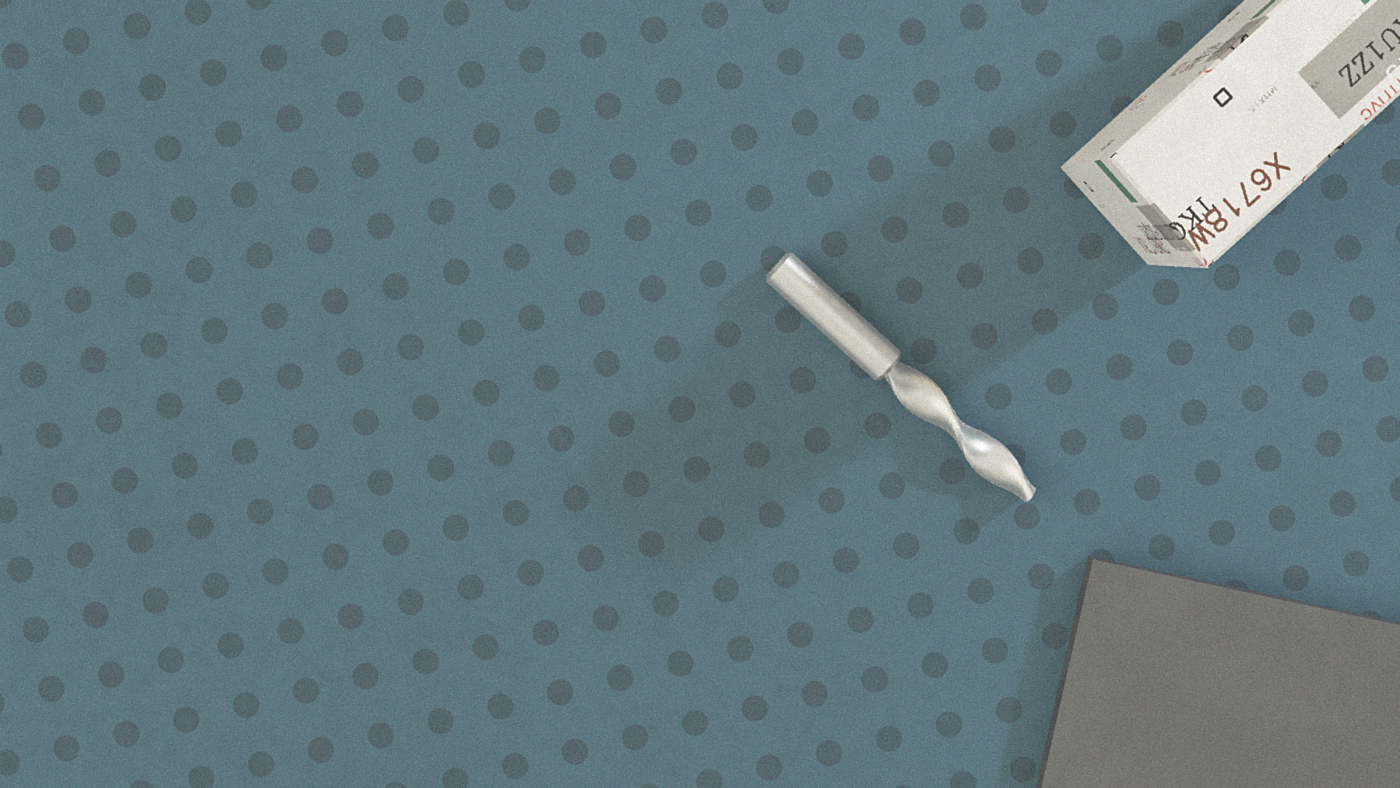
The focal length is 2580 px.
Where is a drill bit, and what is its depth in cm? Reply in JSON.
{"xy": [895, 372], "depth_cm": 58.1}
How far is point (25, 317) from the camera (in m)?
0.588
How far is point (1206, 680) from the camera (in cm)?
58.6
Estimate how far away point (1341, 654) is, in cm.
58.6
